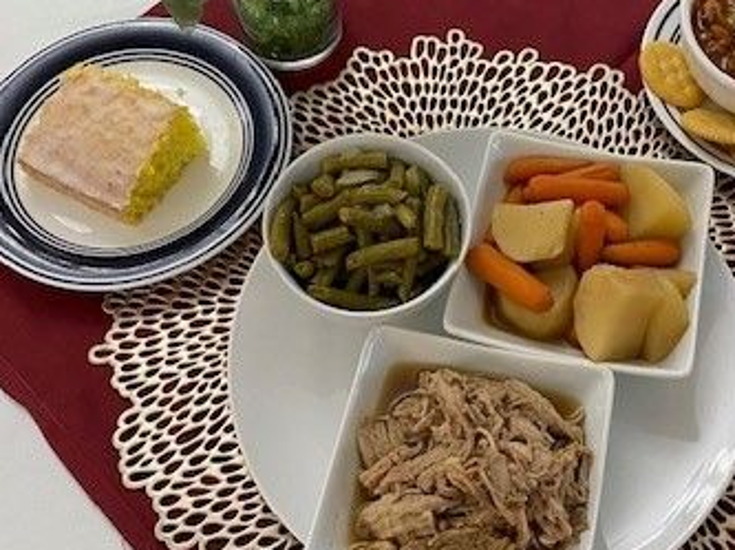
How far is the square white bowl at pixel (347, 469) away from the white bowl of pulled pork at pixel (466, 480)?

approx. 2.3 inches

